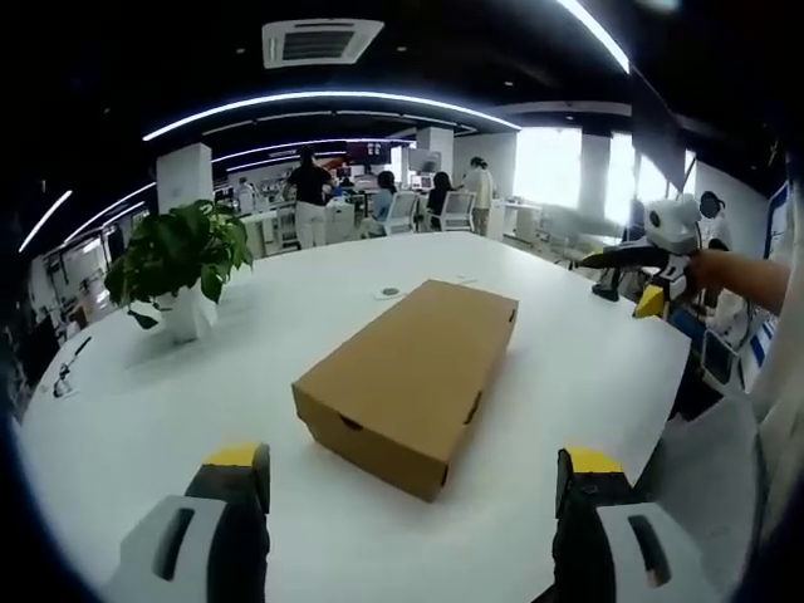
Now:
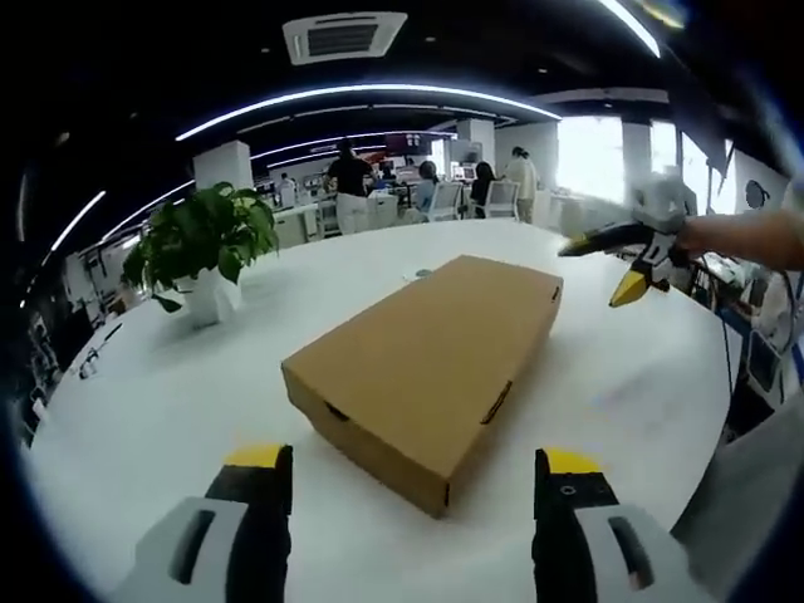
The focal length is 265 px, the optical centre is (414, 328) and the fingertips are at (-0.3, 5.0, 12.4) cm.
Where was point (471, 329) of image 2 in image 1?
[446, 353]
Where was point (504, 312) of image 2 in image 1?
[471, 337]
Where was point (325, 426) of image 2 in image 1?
[328, 435]
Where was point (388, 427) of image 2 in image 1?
[394, 431]
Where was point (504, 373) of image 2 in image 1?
[475, 385]
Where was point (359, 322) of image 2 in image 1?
[354, 346]
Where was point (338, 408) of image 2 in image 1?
[353, 420]
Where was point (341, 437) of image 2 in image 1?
[345, 443]
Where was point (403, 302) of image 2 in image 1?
[388, 327]
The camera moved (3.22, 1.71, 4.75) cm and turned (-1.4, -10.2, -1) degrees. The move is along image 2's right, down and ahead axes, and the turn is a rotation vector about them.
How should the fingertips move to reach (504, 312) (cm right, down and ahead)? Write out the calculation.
Same point in image 1: (471, 337)
Lens distortion: too large to triangulate
Depth by eye ≈ 23.6 cm
Right of the camera ≈ 8.3 cm
Down from the camera ≈ -1.5 cm
Offset = (right, down, depth) - fingertips = (8.3, -1.5, 23.6) - (-0.3, 5.0, 12.4) = (8.6, -6.5, 11.2) cm
Between the fingers? no
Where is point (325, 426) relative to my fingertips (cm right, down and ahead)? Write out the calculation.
Same point in image 1: (328, 435)
Lens distortion: small
Corrected for the turn = (328, 435) rotated by (1.4, 10.2, 1) degrees = (377, 422)
Shift in x = 377 - 325 = 52 px
Pixels from centre = 377 - 414 = -37 px
Depth = (focal length * move right - pixels from centre * move ahead) / shift = (265 * 3.22 - (-37) * 4.75) / 52 = (853.3 - (-175.75)) / 52 = 1029.05 / 52 = 19.8 cm
Right of the camera ≈ -7.3 cm
Down from the camera ≈ 8.0 cm
Offset = (right, down, depth) - fingertips = (-7.3, 8.0, 19.8) - (-0.3, 5.0, 12.4) = (-7.0, 3.0, 7.4) cm
Between the fingers? no
